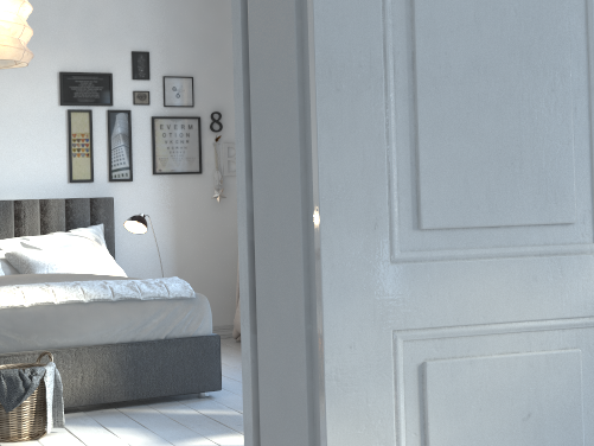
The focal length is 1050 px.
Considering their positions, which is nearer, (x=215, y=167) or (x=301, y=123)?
(x=301, y=123)

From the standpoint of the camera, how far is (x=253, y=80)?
1996 mm

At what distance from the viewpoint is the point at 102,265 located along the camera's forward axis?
6.85 meters

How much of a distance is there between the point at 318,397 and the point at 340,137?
0.45 meters

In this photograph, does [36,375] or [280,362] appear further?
[36,375]

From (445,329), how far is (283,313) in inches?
11.5

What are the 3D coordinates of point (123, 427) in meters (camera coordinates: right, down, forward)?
(-0.77, 0.91, 4.75)

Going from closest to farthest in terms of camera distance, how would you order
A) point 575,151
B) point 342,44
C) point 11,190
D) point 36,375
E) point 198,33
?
point 342,44, point 575,151, point 36,375, point 11,190, point 198,33

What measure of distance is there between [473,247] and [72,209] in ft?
18.3

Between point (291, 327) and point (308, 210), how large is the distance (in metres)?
0.22

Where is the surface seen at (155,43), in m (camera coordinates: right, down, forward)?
(-1.01, -1.29, 7.50)

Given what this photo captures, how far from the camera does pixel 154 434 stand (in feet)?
15.0

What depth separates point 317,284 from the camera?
178 cm

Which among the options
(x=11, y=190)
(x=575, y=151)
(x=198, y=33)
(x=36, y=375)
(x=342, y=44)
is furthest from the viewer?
(x=198, y=33)

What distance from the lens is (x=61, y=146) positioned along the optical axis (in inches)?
284

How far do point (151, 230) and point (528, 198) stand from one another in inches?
229

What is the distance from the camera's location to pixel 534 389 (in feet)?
6.12

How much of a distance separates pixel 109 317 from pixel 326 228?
353 cm

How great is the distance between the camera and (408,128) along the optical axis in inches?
70.9

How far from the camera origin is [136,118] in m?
7.45

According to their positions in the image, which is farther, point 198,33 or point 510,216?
point 198,33

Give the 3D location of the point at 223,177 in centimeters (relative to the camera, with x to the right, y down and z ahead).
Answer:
(-54, -34, 773)

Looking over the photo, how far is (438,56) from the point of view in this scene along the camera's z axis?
5.93ft
